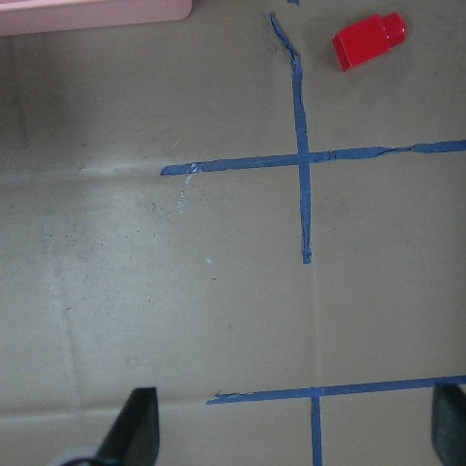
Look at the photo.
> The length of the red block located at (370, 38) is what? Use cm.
6 cm.
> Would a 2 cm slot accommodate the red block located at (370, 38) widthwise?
No.
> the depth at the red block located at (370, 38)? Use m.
0.37 m.
